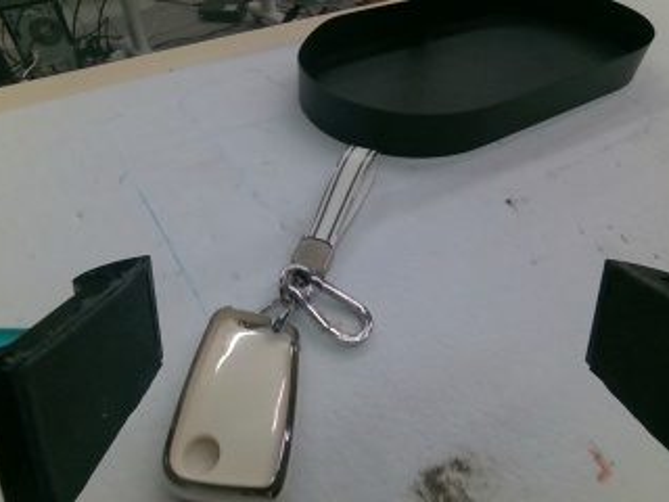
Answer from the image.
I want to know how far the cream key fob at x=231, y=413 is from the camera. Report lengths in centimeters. Roughly 15.3 cm
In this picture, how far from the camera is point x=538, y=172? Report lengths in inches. Roughly 10.7 in
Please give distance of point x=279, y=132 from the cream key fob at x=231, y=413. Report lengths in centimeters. Roughly 19.2 cm
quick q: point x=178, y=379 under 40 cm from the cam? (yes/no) Yes
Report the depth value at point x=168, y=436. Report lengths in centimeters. Roughly 14.8 cm
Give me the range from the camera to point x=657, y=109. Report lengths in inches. Roughly 12.9 in
